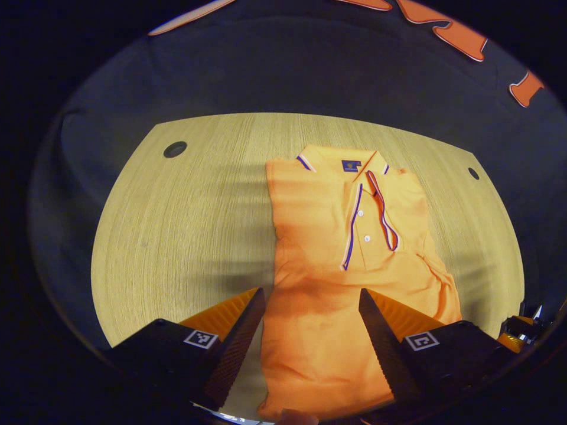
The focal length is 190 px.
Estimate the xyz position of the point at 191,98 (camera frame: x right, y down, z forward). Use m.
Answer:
(-0.252, -0.327, 0.359)

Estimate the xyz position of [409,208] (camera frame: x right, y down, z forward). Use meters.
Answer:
(0.217, -0.010, 0.277)

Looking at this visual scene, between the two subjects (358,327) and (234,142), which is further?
(234,142)

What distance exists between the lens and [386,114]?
15.40 inches

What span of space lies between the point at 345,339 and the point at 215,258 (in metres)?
0.210

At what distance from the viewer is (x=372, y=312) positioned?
0.101 metres

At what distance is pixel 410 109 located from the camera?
35.1cm

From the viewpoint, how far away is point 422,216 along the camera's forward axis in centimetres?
26.4

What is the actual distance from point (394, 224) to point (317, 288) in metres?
0.167

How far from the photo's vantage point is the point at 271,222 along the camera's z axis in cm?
27.3

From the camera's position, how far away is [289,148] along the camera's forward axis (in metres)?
0.361

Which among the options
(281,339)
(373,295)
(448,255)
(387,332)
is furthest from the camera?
(448,255)

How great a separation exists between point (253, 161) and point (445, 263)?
41.2 centimetres

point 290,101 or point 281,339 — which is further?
point 290,101

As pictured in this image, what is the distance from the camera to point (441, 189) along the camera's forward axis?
316mm

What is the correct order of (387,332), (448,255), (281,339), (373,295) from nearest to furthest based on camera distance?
(387,332), (373,295), (281,339), (448,255)

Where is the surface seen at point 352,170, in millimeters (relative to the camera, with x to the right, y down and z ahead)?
(129, -92, 332)

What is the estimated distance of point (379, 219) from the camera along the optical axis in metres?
0.272

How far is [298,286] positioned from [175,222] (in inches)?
8.51

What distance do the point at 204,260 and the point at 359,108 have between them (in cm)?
50.9

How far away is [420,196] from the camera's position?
29.1 centimetres

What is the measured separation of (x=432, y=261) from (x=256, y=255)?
0.907 ft

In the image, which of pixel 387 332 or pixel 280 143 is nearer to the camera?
pixel 387 332
